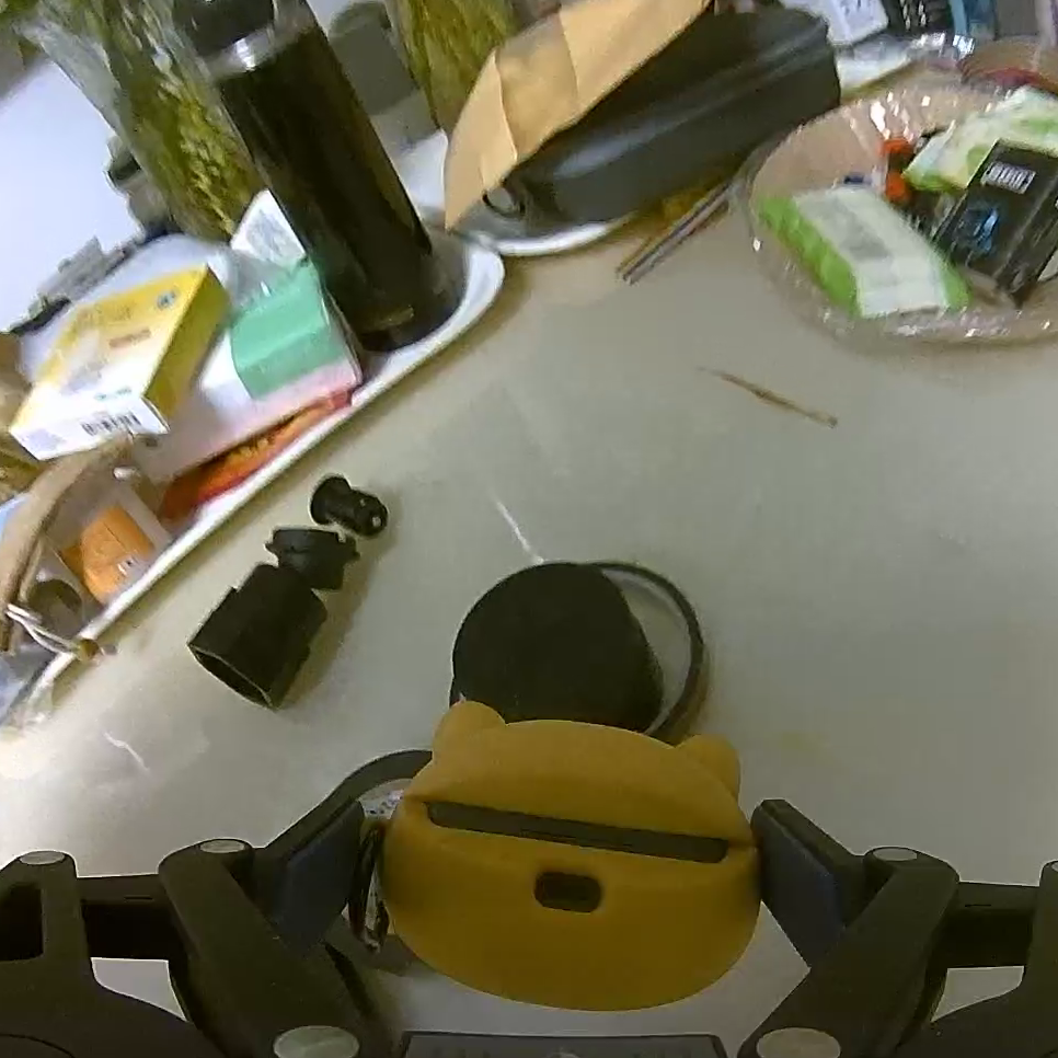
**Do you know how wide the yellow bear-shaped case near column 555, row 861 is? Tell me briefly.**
5.6 centimetres

